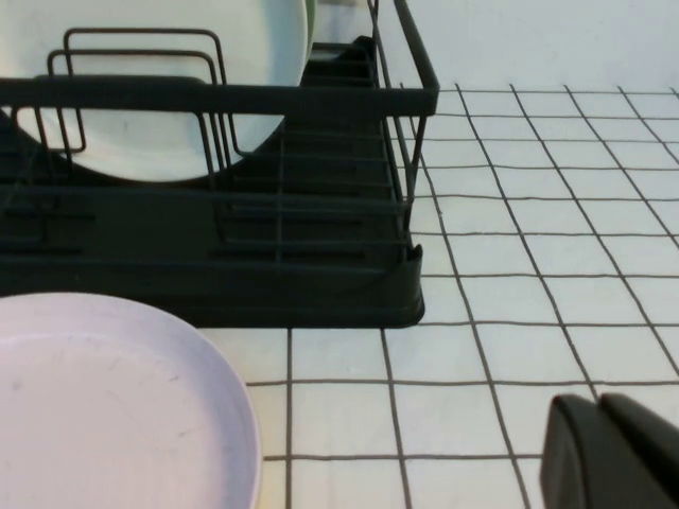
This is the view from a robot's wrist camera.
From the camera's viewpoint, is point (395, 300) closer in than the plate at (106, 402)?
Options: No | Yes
No
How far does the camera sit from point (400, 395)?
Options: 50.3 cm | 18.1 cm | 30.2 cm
30.2 cm
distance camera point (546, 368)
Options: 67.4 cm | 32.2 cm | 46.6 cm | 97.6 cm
32.2 cm
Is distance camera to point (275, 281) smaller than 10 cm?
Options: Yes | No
No
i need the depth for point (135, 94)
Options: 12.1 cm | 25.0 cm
25.0 cm
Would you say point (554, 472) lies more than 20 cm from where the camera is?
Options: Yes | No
No
